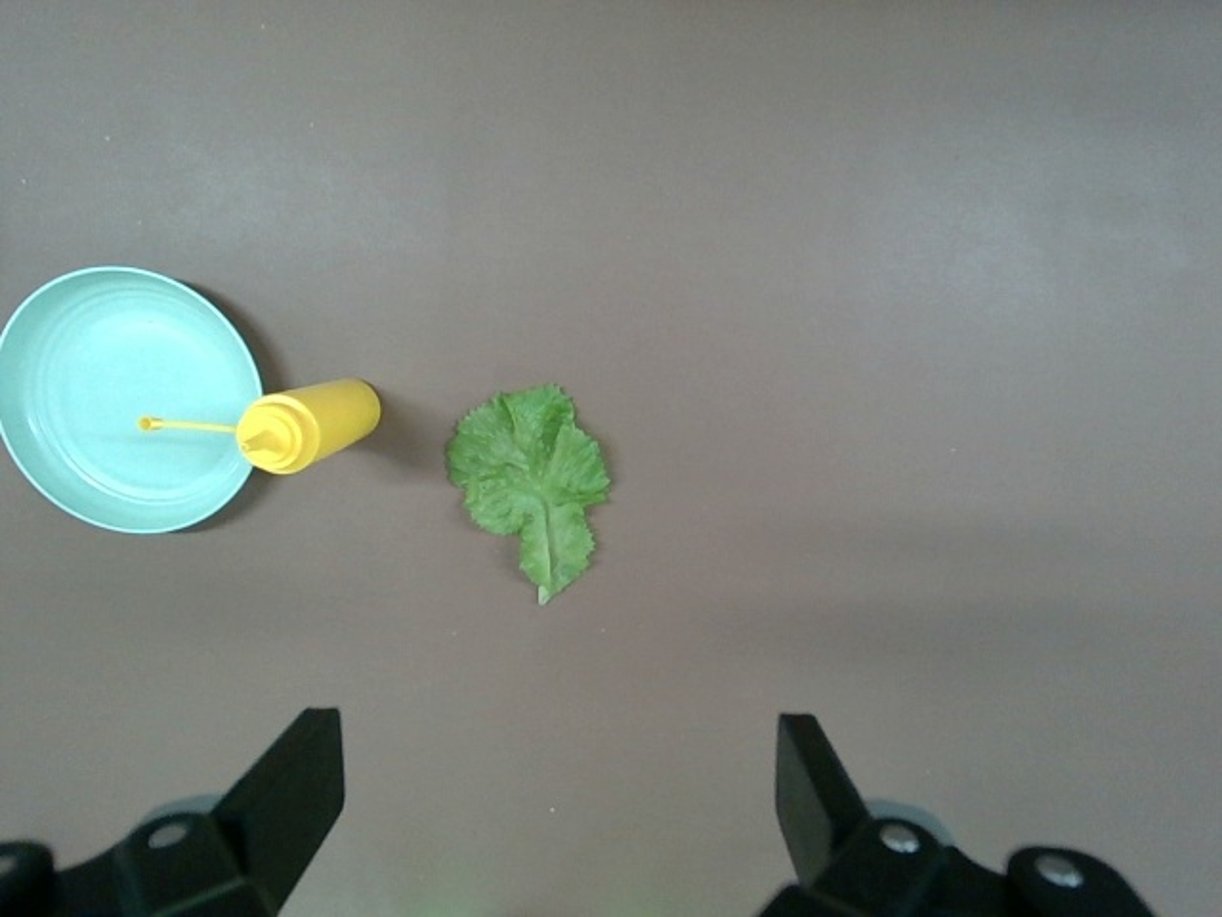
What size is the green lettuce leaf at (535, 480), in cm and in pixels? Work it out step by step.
Actual size ≈ 14.8 cm
Edge pixels: (484, 403), (589, 560)
Size in pixels = √((589 − 484)² + (560 − 403)²) = 189 px
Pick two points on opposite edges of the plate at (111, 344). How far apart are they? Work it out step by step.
Actual size ≈ 19.8 cm
Edge pixels: (130, 268), (130, 532)
Size in pixels = 532 − 268 = 264 px
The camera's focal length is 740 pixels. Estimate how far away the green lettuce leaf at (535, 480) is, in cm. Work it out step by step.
Depth = focal length × actual size / size in pixels = 740 × 14.8 / 189 = 57.9 cm
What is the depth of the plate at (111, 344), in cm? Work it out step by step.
Depth = focal length × actual size / size in pixels = 740 × 19.8 / 264 = 55.5 cm
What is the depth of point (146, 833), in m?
0.105
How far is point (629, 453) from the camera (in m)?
0.581
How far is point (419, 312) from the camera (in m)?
0.559
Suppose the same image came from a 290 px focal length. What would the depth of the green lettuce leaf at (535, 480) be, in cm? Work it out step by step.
Depth = focal length × actual size / size in pixels = 290 × 14.8 / 189 = 22.7 cm
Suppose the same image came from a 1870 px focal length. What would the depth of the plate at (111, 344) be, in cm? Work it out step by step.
Depth = focal length × actual size / size in pixels = 1870 × 19.8 / 264 = 140.2 cm
